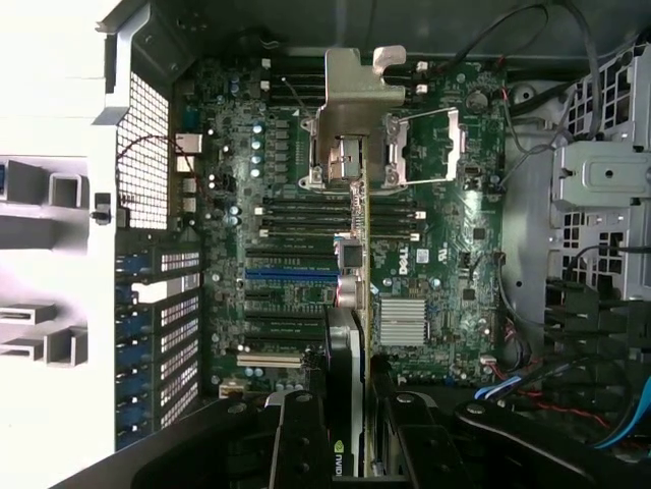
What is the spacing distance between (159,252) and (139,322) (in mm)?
51

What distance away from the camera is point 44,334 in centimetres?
40.6

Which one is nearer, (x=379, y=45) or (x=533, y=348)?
(x=379, y=45)

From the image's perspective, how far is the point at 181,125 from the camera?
370 millimetres

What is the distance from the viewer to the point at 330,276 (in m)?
0.383

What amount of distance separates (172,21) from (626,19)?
1.138 feet

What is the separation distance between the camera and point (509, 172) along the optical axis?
0.344 meters

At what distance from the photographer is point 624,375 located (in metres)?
0.300

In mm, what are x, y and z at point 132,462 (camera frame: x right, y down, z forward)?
(-38, 42, 79)

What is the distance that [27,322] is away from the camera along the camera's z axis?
0.384 metres

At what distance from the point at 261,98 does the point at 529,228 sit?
29.0 centimetres

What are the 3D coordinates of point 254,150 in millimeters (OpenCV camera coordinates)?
(-67, -95, 383)

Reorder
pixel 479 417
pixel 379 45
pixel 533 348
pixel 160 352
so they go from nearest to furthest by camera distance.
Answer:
1. pixel 479 417
2. pixel 160 352
3. pixel 379 45
4. pixel 533 348

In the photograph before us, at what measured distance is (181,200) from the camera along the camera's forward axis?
0.370 metres

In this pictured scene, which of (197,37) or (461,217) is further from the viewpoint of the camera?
(461,217)

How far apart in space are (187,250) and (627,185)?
355mm

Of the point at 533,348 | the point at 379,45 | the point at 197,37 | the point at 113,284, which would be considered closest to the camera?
the point at 113,284

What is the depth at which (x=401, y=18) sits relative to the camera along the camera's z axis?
31.5 cm

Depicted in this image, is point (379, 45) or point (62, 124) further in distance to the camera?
point (62, 124)

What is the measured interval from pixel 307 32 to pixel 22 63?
30.5cm

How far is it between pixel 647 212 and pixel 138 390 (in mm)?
397

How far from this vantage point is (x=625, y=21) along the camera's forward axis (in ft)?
1.031

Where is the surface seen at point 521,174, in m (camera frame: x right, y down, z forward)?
(0.194, -0.074, 0.392)
